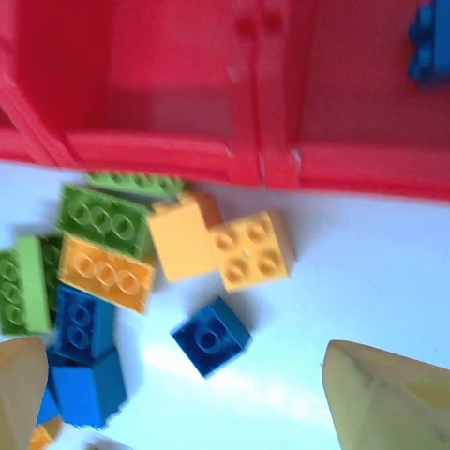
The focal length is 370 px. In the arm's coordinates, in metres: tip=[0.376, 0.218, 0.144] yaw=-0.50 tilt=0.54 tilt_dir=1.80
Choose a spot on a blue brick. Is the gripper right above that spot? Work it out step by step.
Blue brick: pixel (445, 42)
Spot straight below the gripper: (254, 283)
Gap right in the image ~ 0.075 m
Gap up in the image ~ 0.103 m
Image right, in the arm's axes = (cos(yaw), sin(yaw)) = (cos(-0.50), sin(-0.50)) = (0.878, -0.479)
Image up, in the arm's axes = (-sin(yaw), cos(yaw)) = (0.479, 0.878)
Move = gap right * image right + gap up * image up = 0.075 * (0.878, -0.479) + 0.103 * (0.479, 0.878) = (0.115, 0.055) m
New position = tip + move = (0.376, 0.218) + (0.115, 0.055) = (0.491, 0.273) m
Length of the move = sqrt(0.115**2 + 0.055**2) = 0.127 m
Lined up (within 0.02 m)? 0.127 >= 0.02, so no
